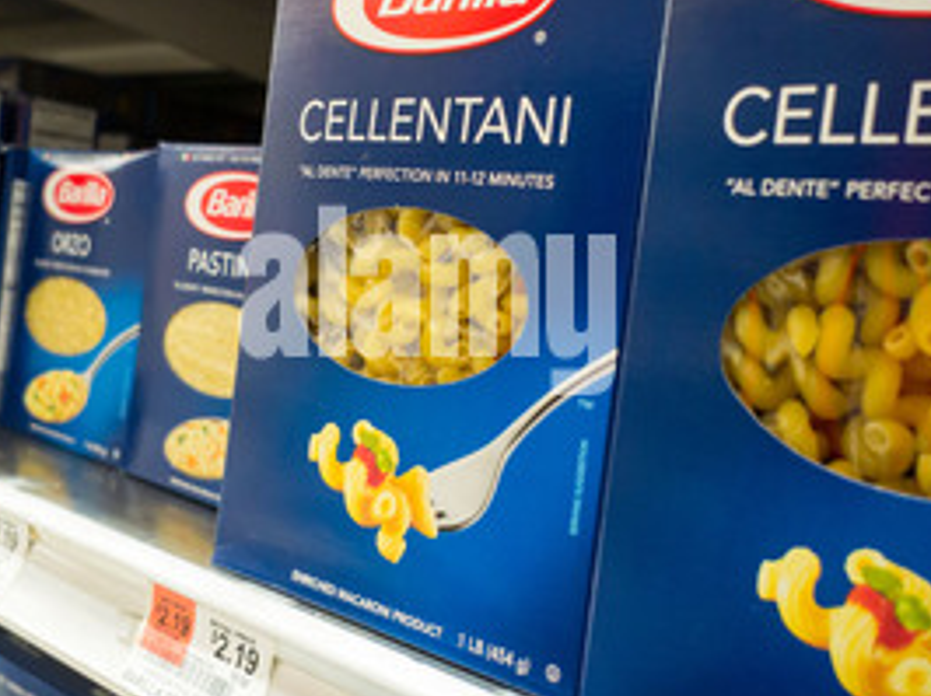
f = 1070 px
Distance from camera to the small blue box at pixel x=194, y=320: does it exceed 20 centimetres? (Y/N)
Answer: Y.
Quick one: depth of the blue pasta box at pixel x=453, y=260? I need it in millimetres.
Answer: 271 millimetres.
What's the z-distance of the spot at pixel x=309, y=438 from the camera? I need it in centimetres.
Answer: 29.0 centimetres.
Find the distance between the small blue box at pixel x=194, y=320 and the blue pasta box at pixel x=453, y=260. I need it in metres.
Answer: 0.165 metres.
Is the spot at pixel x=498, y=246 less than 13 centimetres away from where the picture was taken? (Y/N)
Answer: N.
